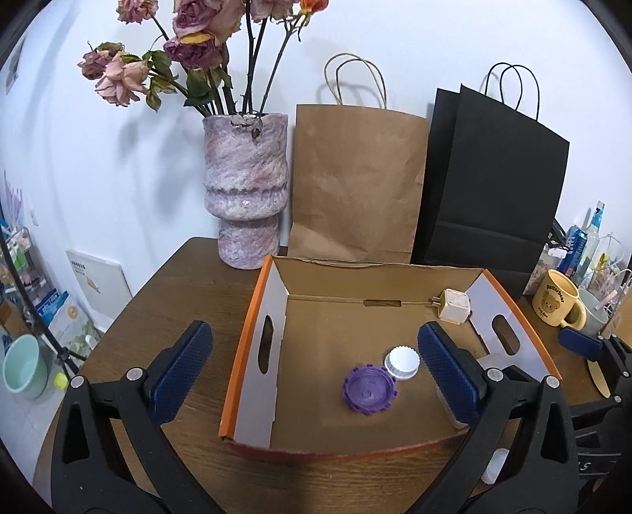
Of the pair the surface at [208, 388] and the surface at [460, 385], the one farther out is the surface at [208, 388].
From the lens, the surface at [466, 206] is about 11 inches away.
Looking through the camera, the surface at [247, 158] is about 11 inches away.
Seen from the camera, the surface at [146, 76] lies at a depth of 7 inches.
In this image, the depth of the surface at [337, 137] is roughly 13 inches.
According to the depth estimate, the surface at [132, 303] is 11 inches from the camera.
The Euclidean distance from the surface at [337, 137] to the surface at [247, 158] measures 5 inches.
